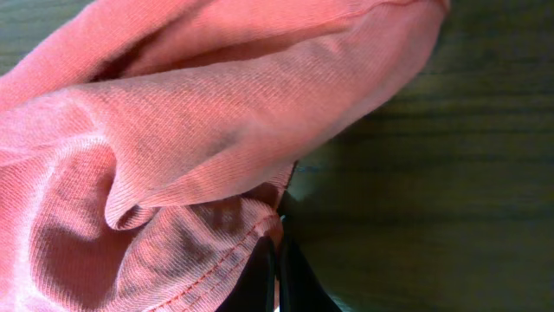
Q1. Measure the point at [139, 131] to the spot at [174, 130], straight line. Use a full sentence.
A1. The distance separating the point at [139, 131] and the spot at [174, 130] is roughly 0.3 inches.

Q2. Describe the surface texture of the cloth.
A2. Soft and folded, with visible seam stitching

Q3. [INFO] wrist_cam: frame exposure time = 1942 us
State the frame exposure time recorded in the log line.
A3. The log gives a frame exposure time of 1942 us.

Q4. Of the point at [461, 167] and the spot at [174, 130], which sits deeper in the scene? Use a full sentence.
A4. Ranking the point at [461, 167] and the spot at [174, 130] by depth, the farther comes out as the point at [461, 167].

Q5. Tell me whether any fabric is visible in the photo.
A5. Yes, there is fabric in view.

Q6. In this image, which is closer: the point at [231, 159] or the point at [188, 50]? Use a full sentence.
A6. Comparing how far the point at [231, 159] and the point at [188, 50] are from the camera, the nearer is the point at [231, 159].

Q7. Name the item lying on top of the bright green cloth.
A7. The cloth in view is pinkish coral rather than bright green, and no item is resting on it.

